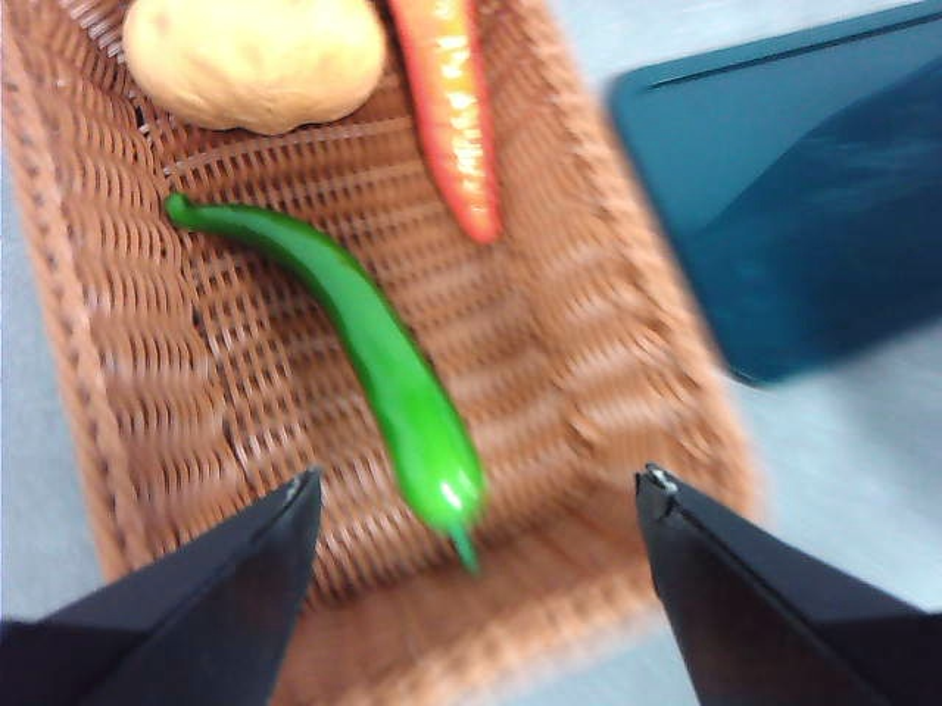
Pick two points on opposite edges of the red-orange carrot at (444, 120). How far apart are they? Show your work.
Physical size ≈ 3.1 cm
Edges: (416, 127), (491, 110)
Apparent size = √((491 − 416)² + (127 − 110)²) = 77 px
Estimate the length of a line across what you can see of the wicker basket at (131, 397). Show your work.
Physical size ≈ 19.7 cm
Edges: (63, 390), (666, 250)
Apparent size = √((666 − 63)² + (390 − 250)²) = 619 px
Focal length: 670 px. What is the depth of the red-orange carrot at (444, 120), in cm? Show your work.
Distance from the camera = focal length × physical size / apparent size = 670 × 3.1 / 77 = 27.0 cm
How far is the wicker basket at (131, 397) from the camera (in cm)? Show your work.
Distance from the camera = focal length × physical size / apparent size = 670 × 19.7 / 619 = 21.3 cm
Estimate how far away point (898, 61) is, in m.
0.358
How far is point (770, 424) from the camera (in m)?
0.293
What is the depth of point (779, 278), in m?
0.310
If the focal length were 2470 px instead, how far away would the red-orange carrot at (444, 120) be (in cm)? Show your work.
Distance from the camera = focal length × physical size / apparent size = 2470 × 3.1 / 77 = 99.4 cm
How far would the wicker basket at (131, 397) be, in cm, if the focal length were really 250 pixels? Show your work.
Distance from the camera = focal length × physical size / apparent size = 250 × 19.7 / 619 = 8.0 cm
